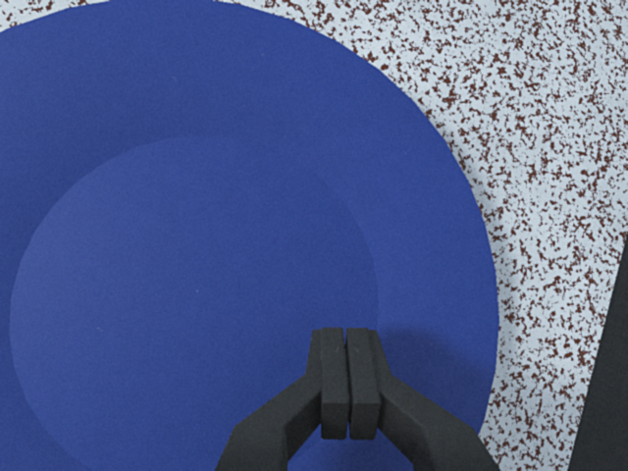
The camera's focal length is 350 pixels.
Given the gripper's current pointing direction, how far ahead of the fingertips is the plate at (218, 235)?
Close to 3.4 centimetres.

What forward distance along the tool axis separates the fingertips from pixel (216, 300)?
Approximately 1.9 centimetres.

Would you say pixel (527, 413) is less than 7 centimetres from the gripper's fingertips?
nope

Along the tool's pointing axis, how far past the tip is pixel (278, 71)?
Close to 7.3 centimetres.

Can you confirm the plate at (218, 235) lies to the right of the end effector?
nope

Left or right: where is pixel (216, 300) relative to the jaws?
Left.

